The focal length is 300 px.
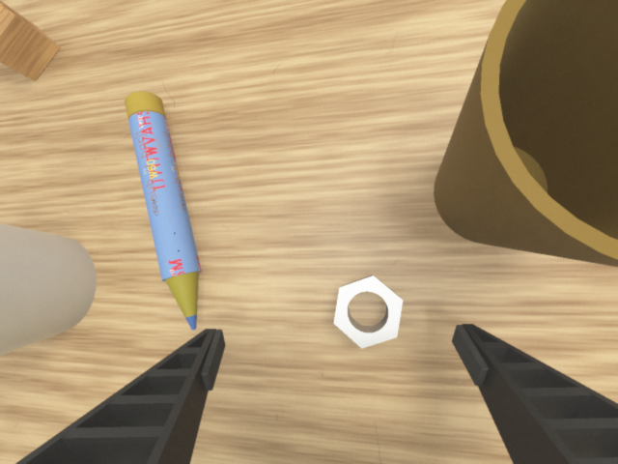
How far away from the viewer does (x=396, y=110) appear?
14.1 centimetres

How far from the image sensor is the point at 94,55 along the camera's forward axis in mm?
177

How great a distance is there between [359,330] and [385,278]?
2.6 centimetres

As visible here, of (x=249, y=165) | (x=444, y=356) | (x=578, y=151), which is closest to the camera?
(x=578, y=151)

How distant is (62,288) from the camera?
14.1 centimetres

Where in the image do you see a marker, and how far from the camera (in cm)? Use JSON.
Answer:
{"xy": [165, 200], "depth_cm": 14.0}

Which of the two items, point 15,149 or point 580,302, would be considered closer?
point 580,302

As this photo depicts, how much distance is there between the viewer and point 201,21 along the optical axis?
0.17 metres

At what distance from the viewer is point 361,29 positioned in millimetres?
148

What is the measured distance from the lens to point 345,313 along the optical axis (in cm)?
12.3

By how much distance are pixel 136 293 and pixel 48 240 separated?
4.8 cm

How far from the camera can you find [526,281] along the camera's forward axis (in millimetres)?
124

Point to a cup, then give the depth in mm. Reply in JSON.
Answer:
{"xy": [544, 130], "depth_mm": 111}

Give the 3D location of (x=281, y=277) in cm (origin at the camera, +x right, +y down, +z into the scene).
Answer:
(-1.3, 2.2, 14.4)

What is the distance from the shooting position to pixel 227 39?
0.16 m

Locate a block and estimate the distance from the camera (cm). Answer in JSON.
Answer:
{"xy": [24, 44], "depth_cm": 16.8}

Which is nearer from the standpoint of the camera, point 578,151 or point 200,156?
point 578,151

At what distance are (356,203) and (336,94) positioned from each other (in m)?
0.06

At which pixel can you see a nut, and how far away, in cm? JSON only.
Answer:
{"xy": [374, 331], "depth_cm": 12.3}

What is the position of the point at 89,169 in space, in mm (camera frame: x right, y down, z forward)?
(-126, -36, 170)

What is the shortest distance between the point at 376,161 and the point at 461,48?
0.07 m
